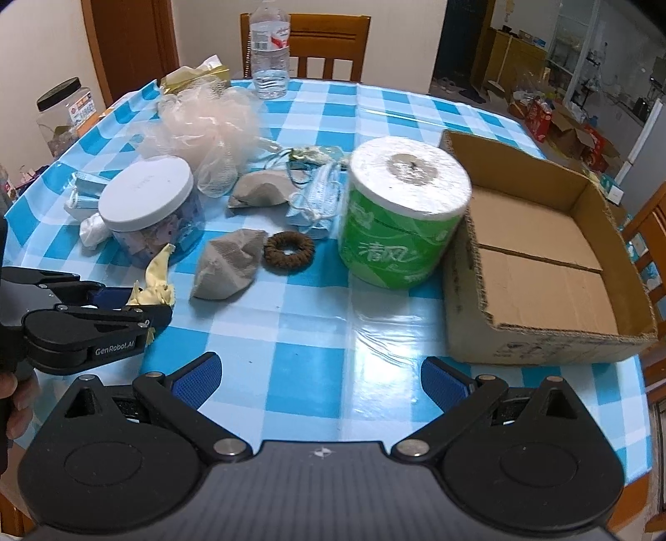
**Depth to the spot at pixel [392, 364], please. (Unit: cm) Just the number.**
23.9

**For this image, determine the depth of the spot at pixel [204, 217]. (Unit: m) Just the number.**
0.310

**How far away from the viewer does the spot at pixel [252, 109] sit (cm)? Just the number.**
30.9

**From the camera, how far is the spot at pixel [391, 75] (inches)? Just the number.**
68.4

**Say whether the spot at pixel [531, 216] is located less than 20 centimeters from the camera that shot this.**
No.

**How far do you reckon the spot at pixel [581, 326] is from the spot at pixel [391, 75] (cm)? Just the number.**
211.5

